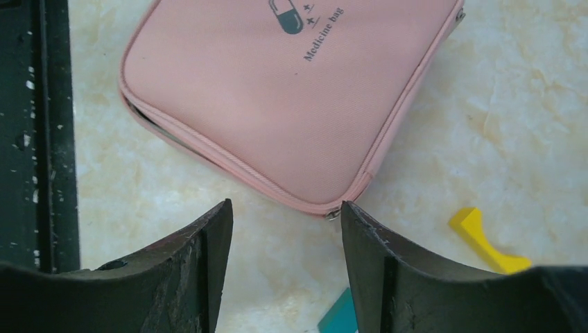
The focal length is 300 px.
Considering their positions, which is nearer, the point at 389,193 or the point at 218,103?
the point at 218,103

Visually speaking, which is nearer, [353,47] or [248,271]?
[353,47]

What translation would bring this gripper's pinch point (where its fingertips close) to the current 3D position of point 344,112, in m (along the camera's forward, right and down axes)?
(0.083, 0.043, -0.064)

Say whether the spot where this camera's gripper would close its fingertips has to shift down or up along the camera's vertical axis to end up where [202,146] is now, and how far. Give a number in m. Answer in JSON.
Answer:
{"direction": "up", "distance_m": 0.038}

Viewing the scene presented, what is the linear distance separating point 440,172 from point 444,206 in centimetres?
3.7

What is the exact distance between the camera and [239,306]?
303 millimetres

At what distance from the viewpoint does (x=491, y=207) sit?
320mm

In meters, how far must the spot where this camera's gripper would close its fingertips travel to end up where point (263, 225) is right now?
0.173

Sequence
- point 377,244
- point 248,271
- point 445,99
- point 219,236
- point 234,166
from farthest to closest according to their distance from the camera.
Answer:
point 445,99, point 248,271, point 234,166, point 219,236, point 377,244

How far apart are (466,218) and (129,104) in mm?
325

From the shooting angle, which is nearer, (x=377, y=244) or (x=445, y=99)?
(x=377, y=244)

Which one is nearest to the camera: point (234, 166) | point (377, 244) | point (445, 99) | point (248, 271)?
point (377, 244)

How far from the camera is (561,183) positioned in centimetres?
32.5

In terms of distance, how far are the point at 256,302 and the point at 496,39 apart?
1.319ft

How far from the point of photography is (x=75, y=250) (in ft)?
1.023

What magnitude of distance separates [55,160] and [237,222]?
21.2 cm

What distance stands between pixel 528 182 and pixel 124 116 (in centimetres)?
45.0

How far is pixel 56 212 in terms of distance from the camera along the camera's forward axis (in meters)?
0.317

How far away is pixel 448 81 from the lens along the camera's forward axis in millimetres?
340

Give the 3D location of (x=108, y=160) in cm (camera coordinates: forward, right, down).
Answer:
(32.3, -20.2, -0.9)

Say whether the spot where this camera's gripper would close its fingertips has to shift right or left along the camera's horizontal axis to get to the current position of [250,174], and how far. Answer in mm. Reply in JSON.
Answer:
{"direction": "left", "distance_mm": 30}

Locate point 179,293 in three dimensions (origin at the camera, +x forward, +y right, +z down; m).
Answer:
(0.079, -0.030, 0.033)

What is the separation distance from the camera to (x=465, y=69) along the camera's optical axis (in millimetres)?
342

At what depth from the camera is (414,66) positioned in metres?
0.239

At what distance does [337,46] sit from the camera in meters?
0.234

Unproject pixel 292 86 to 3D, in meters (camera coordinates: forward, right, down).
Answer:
(0.231, -0.002, -0.063)

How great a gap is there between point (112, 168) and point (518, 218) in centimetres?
44.1
